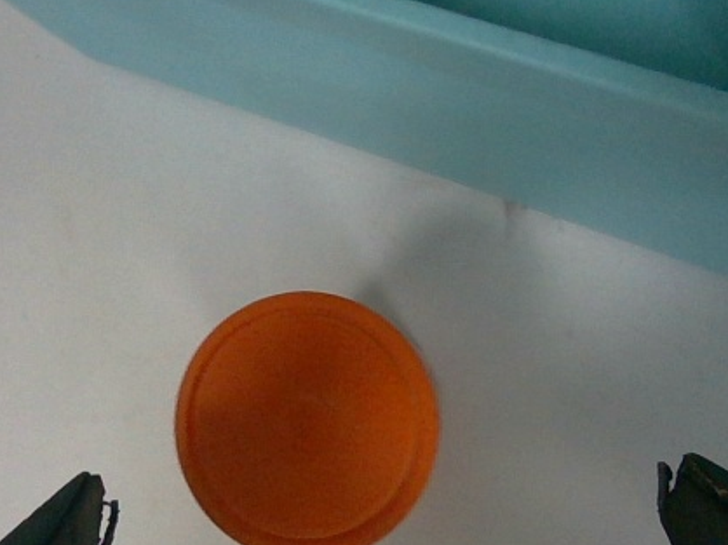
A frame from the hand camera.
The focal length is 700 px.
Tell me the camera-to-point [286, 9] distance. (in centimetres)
11.2 cm.
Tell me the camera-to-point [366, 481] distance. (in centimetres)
11.3 cm.
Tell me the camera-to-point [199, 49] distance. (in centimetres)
15.8 cm.
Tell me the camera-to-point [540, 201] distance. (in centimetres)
18.3 cm.
